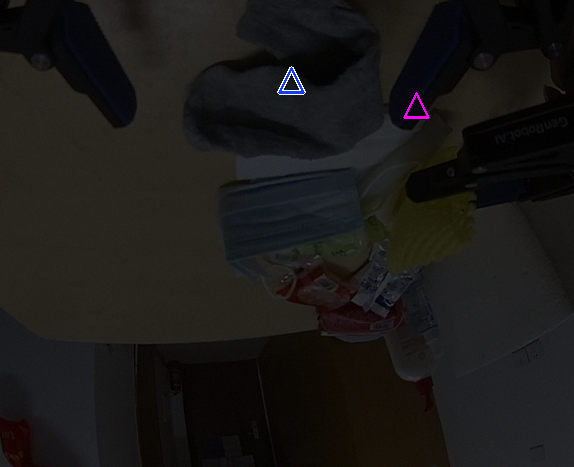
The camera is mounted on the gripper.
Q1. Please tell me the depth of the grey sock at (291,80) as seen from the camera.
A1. 11.1 cm

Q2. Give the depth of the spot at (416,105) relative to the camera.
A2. 8.9 cm

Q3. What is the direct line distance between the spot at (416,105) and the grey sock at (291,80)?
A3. 5.1 cm

